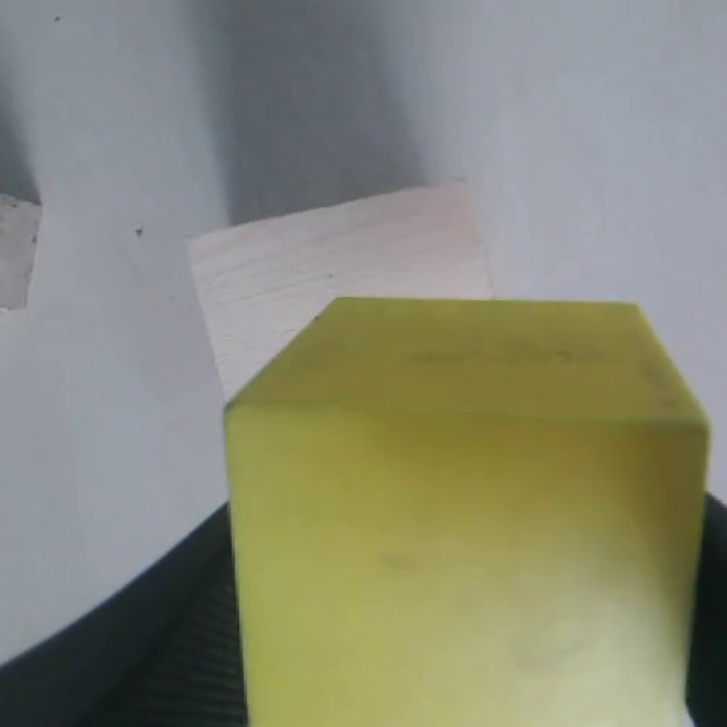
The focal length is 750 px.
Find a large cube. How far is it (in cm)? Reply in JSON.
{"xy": [470, 479], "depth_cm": 8.1}
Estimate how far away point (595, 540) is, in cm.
8.2
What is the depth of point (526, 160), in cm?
29.5
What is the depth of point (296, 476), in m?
0.082
